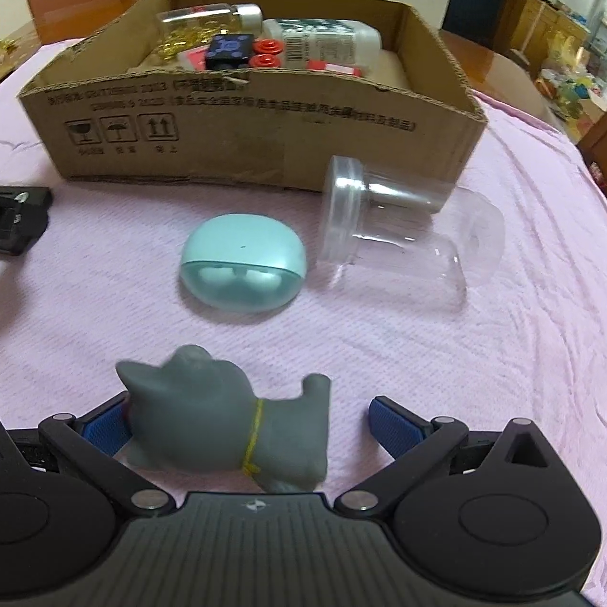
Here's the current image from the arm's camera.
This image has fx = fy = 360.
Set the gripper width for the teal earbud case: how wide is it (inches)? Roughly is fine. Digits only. 2
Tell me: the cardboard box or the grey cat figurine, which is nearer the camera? grey cat figurine
